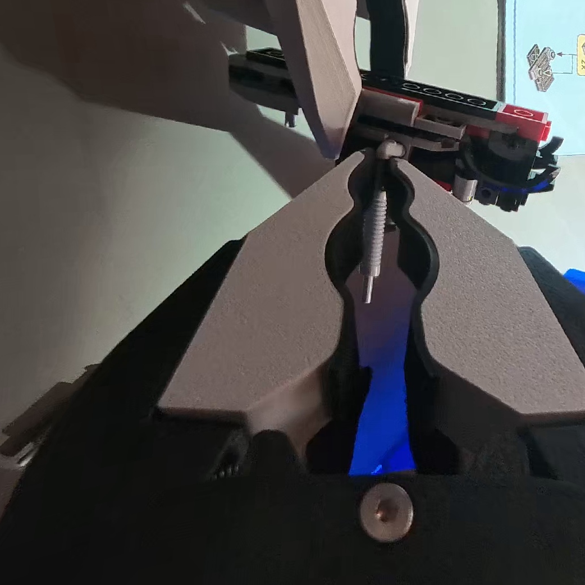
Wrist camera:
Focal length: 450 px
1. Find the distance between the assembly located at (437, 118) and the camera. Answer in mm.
around 138 mm
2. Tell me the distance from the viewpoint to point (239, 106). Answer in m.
around 0.203 m
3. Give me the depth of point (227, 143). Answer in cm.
around 20.8 cm
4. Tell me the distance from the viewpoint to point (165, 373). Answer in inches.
around 3.1 in
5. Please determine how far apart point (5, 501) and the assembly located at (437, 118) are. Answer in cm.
around 24.5 cm
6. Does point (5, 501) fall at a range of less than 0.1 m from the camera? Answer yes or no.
no
